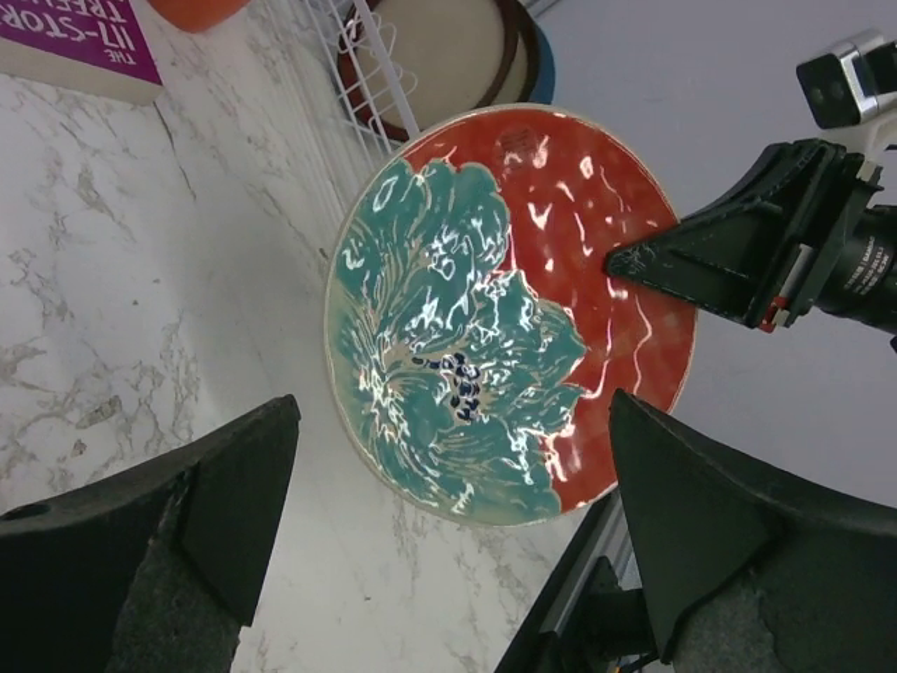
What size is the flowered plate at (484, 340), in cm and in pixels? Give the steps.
Real span ~ 20.8 cm
Edges: (464, 116), (548, 517)
Span in the image = sqrt((548 - 464)**2 + (517 - 116)**2) = 410 px
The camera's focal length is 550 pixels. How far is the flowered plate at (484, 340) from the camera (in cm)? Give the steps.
Distance = focal length * real span / span in the image = 550 * 20.8 / 410 = 27.9 cm
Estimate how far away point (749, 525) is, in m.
0.076
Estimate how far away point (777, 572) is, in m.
0.070
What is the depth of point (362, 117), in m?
0.610
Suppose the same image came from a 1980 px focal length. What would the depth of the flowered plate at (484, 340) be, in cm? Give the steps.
Distance = focal length * real span / span in the image = 1980 * 20.8 / 410 = 100.4 cm
